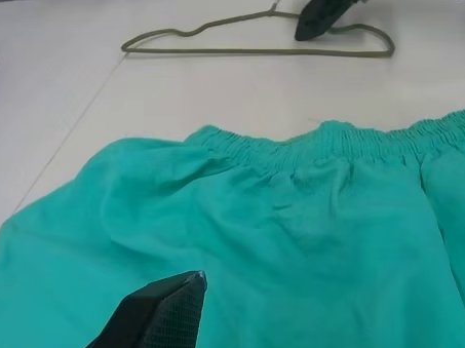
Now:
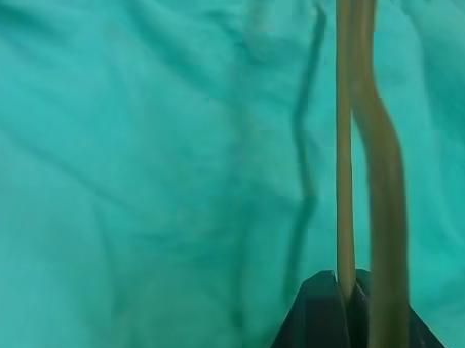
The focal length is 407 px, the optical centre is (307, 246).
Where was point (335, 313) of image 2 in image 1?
on the gripper
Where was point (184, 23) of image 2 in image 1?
[253, 232]
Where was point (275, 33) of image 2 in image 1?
[320, 226]
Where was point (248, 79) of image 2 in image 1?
[306, 267]
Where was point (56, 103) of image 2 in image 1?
hidden
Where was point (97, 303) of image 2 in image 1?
out of view
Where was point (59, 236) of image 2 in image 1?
out of view
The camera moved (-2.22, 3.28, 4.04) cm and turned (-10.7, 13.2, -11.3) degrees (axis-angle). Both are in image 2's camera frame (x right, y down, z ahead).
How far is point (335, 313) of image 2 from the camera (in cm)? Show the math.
Match in image 1: it moves with the camera, so can't triangulate
Depth ≈ 7.4 cm
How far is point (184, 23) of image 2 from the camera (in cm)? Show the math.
Match in image 1: (253, 232)
Lens distortion: too large to triangulate
Depth ≈ 16.3 cm
